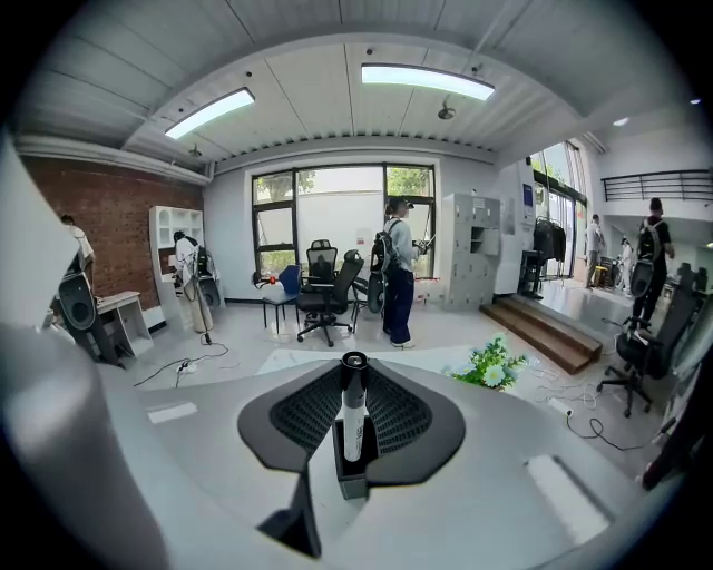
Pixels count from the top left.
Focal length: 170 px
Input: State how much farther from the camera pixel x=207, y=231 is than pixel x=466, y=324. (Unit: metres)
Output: 0.65 m
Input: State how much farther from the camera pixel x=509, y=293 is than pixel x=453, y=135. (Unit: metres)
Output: 0.38 m
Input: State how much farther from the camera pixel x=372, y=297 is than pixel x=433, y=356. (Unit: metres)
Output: 1.34 m
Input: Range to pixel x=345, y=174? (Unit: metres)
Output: 2.79 m
